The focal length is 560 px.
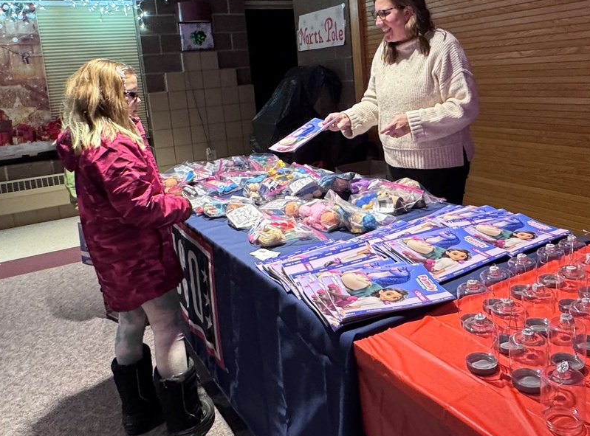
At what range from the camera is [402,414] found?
1.04 metres

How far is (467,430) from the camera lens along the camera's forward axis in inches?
34.4

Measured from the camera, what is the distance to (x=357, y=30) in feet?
14.8

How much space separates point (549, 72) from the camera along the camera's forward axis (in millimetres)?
3120

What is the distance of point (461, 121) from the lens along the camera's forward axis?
2082 mm

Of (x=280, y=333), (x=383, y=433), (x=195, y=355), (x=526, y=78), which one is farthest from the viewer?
(x=526, y=78)

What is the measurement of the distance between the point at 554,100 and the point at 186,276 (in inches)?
89.1

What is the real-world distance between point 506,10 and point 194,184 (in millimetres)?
2149

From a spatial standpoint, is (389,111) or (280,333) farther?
(389,111)

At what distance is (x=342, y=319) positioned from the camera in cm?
117

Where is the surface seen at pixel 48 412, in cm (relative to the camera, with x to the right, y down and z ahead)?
(-98, 78, 229)

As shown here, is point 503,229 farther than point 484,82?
No

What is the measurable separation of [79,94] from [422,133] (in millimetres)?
1194

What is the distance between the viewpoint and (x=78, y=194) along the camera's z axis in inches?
70.4

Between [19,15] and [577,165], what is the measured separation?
4832 millimetres

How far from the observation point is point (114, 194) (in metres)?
1.66

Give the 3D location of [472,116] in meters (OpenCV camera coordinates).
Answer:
(0.68, -0.39, 2.11)

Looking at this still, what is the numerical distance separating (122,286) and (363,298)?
91 cm

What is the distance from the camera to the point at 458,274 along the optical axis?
136 cm

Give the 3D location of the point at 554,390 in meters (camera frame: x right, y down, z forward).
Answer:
(0.40, 0.27, 0.85)

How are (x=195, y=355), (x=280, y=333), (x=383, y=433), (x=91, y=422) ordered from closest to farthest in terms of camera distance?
(x=383, y=433) → (x=280, y=333) → (x=91, y=422) → (x=195, y=355)

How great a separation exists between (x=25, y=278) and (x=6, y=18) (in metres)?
2.64
